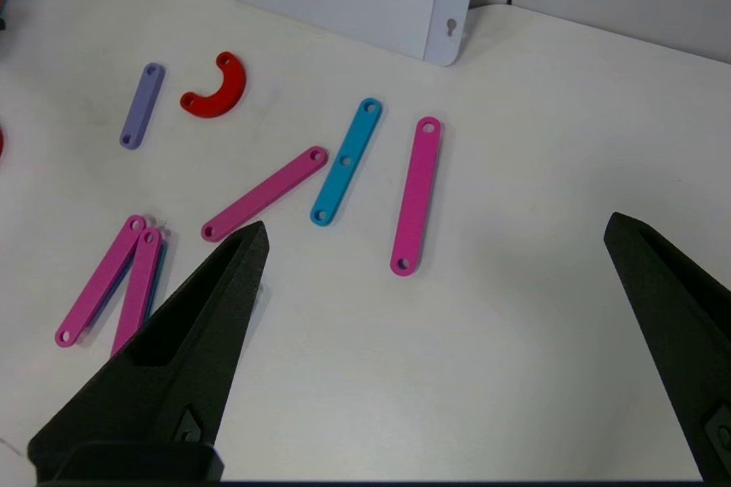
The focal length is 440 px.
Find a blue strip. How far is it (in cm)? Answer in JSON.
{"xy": [347, 159], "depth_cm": 37.7}
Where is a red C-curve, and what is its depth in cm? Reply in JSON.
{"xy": [206, 107], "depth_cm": 40.7}
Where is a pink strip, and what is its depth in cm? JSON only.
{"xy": [305, 164], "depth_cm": 37.8}
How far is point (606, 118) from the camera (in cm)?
35.2
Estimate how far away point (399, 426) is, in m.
0.329
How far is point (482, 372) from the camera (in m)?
0.328
